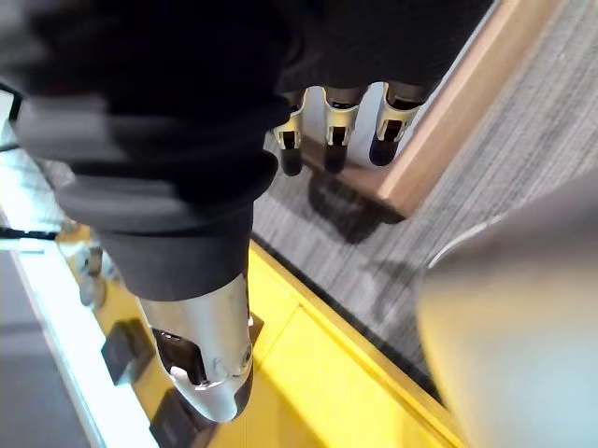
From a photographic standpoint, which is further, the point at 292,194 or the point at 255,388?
the point at 292,194

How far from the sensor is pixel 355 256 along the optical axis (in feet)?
2.124

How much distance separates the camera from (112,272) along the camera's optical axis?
0.721 meters

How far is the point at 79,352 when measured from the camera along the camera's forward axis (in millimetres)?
1003

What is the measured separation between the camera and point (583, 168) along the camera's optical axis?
459 millimetres

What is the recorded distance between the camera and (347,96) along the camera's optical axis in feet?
0.398

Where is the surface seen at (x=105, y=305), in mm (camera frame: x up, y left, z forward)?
(-192, 495, 749)

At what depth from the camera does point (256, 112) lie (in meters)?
0.053

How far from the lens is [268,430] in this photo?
0.461m

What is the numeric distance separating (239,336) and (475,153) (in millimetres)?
623

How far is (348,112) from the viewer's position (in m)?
0.140

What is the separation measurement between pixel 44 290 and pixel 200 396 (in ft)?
4.743

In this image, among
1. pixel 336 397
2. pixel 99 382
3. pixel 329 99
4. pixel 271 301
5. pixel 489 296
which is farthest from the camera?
pixel 99 382

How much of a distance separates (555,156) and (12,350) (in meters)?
1.519

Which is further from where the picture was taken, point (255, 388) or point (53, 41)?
point (255, 388)

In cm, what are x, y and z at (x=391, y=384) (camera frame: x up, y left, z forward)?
(-20.5, -13.6, 38.4)

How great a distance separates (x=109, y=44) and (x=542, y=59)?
0.728 meters

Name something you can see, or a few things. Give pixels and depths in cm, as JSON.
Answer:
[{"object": "grey floor", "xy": [523, 187], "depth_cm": 49.9}]
